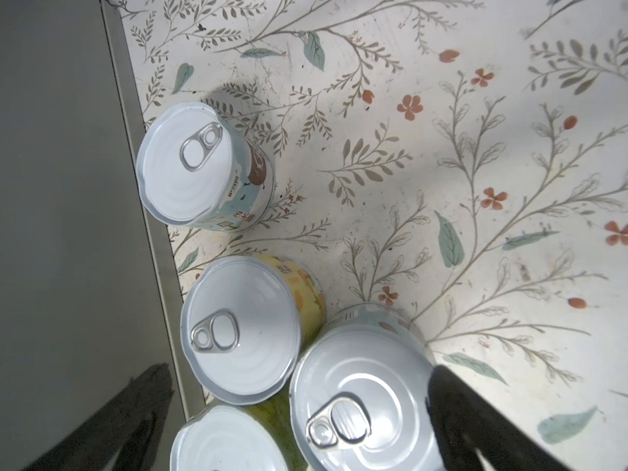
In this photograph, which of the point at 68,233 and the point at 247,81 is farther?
the point at 247,81

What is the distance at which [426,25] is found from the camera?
19.0 cm

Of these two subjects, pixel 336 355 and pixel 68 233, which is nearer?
pixel 336 355

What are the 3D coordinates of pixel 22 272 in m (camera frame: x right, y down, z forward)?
(-0.169, 0.020, 0.143)

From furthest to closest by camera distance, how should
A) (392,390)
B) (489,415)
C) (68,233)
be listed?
(68,233) → (392,390) → (489,415)

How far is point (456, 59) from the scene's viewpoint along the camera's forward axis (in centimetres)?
18.4

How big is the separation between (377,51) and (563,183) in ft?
0.479

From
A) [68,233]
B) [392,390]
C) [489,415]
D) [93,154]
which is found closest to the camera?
[489,415]

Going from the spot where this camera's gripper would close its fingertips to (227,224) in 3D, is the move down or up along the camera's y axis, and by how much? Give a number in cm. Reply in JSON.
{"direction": "up", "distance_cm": 5.6}

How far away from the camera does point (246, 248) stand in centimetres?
21.5

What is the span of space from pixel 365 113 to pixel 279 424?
0.651 feet

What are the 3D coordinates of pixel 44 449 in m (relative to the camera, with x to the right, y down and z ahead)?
(-0.144, 0.107, 0.135)

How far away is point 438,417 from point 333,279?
0.362 feet

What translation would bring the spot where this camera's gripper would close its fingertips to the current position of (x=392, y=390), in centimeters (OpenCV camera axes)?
(4.3, 1.8, 3.0)

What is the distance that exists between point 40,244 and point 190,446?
0.147m

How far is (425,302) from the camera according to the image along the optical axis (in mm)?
180

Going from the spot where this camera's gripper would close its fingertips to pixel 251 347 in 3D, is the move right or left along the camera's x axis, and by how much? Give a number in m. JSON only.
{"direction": "left", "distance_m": 0.028}

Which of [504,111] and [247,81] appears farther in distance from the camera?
[247,81]

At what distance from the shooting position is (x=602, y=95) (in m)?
0.163

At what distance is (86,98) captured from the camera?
210 mm

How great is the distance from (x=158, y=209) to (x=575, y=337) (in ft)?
0.852

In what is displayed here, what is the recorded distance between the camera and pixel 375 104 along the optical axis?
0.644 ft

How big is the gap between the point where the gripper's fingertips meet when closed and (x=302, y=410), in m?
0.053

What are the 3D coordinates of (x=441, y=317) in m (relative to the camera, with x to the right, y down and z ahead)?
(0.081, 0.050, 0.177)

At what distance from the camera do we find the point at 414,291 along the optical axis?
18.2 centimetres

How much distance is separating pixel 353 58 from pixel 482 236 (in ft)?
0.499

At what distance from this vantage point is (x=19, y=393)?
5.13 inches
